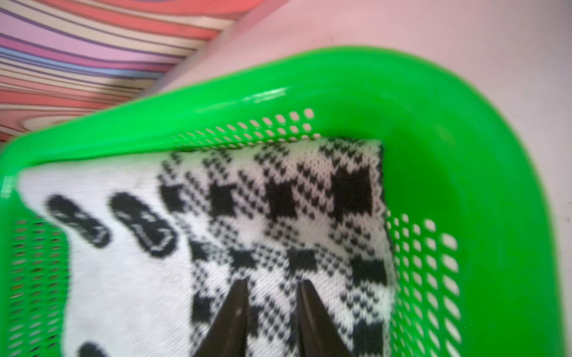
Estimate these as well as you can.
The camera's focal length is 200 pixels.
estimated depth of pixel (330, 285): 11 centimetres
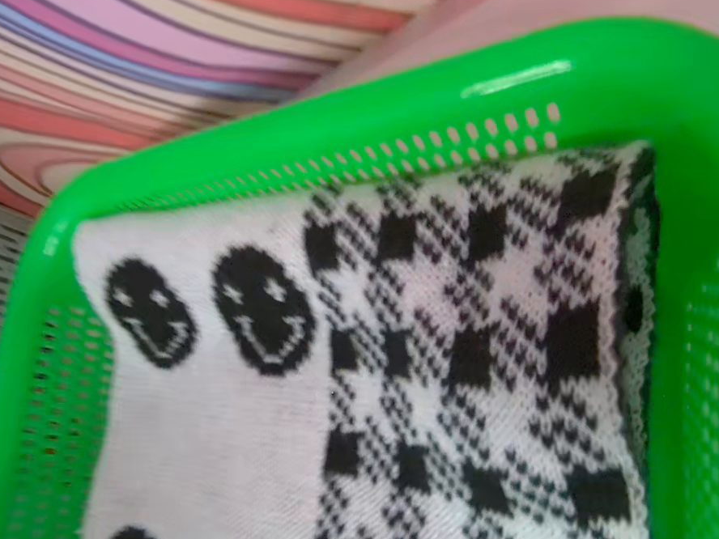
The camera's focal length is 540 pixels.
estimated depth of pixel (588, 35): 18 centimetres
